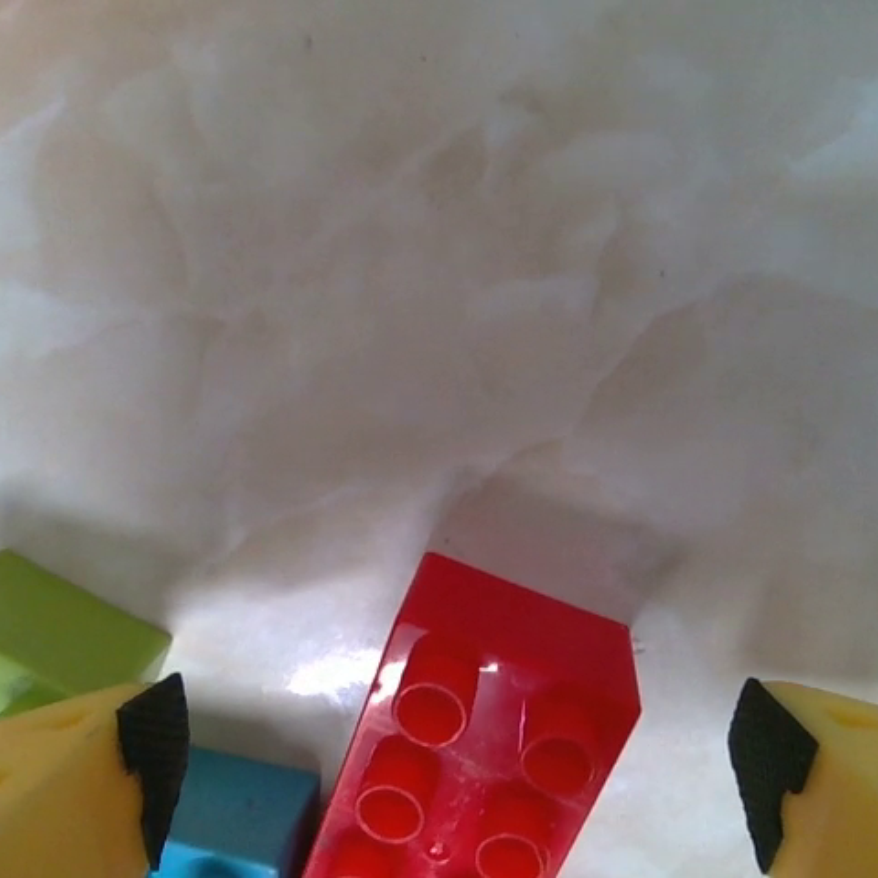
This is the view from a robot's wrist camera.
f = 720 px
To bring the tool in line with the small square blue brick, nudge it left.
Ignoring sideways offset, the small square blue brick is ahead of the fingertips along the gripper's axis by 0.7 cm.
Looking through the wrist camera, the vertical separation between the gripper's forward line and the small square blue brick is 2.8 cm down.
